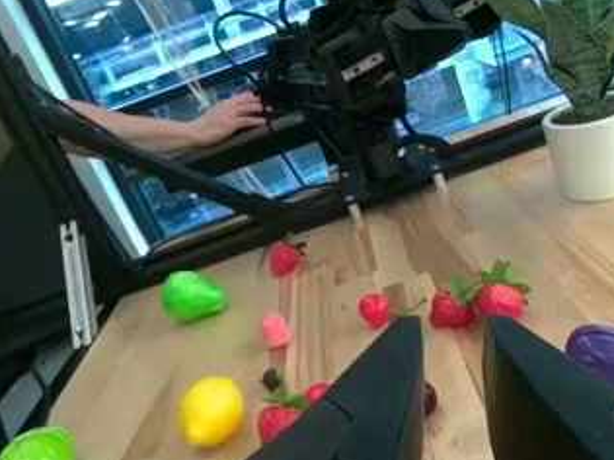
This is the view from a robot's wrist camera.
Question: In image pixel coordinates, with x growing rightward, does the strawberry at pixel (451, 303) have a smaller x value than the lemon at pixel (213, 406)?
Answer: no

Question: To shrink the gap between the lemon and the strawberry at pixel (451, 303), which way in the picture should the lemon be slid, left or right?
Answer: right

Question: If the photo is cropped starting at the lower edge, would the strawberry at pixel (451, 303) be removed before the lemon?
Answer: no

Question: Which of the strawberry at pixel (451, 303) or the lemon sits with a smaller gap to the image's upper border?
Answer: the strawberry

